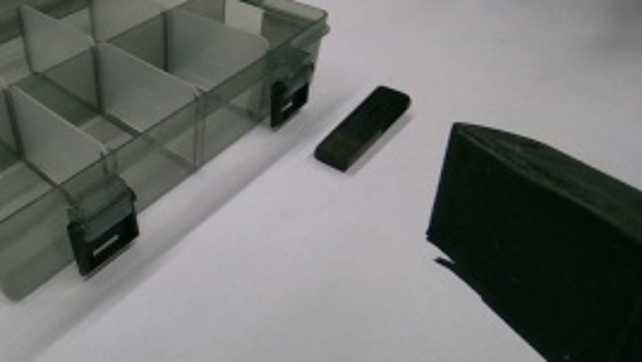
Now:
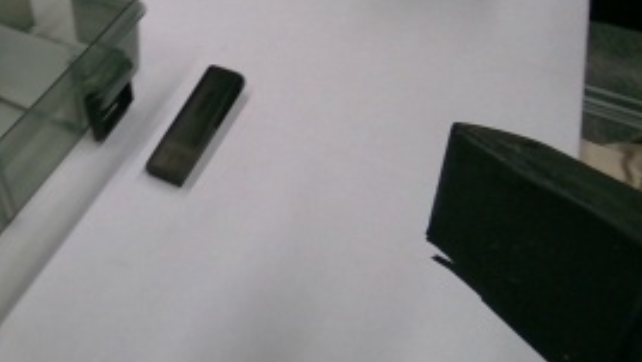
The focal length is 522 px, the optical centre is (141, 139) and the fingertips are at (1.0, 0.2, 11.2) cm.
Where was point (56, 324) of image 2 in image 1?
[229, 247]
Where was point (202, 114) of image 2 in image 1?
[370, 118]
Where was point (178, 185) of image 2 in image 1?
[342, 170]
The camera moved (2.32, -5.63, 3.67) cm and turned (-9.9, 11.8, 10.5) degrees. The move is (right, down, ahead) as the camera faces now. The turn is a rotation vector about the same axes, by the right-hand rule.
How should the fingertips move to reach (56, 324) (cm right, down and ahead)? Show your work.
Same point in image 1: (229, 247)
Lens distortion: small
Corrected for the turn = (229, 247) rotated by (9.9, -11.8, -10.5) degrees = (130, 147)
Parallax in y = 147 − 324 = -177 px
Pixels from centre = 147 − 139 = 8 px
Depth = (focal length × move down − pixels from centre × move ahead) / parallax = (522 × (-5.63) − 8 × 3.67) / (-177) = (-2938.86 − 29.36) / (-177) = -2968.22 / (-177) = 16.8 cm
Right of the camera = (x − centre x) × depth / focal length = (56 − 141) × 16.8 / 522 = -2.7 cm
Down from the camera = (y − centre y) × depth / focal length = (324 − 139) × 16.8 / 522 = 6.0 cm
From the fingertips = (right, down, depth) − fingertips = (-2.7, 6.0, 16.8) − (1.0, 0.2, 11.2) = (-3.7, 5.8, 5.6) cm
If I closed now, would that point be between the fingertips? no
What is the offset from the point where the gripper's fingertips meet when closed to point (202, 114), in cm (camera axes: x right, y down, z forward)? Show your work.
Same point in image 1: (370, 118)
Lens distortion: small
Corrected for the turn = (370, 118) rotated by (9.9, -11.8, -10.5) degrees = (240, 0)
Parallax in y = 0 − 114 = -114 px
Pixels from centre = 0 − 139 = -139 px
Depth = (focal length × move down − pixels from centre × move ahead) / parallax = (522 × (-5.63) − (-139) × 3.67) / (-114) = (-2938.86 − (-510.13)) / (-114) = -2428.73 / (-114) = 21.3 cm
Right of the camera = (x − centre x) × depth / focal length = (202 − 141) × 21.3 / 522 = 2.5 cm
Down from the camera = (y − centre y) × depth / focal length = (114 − 139) × 21.3 / 522 = -1.0 cm
From the fingertips = (right, down, depth) − fingertips = (2.5, -1.0, 21.3) − (1.0, 0.2, 11.2) = (1.5, -1.2, 10.1) cm
If I closed now, would that point be between the fingertips? no
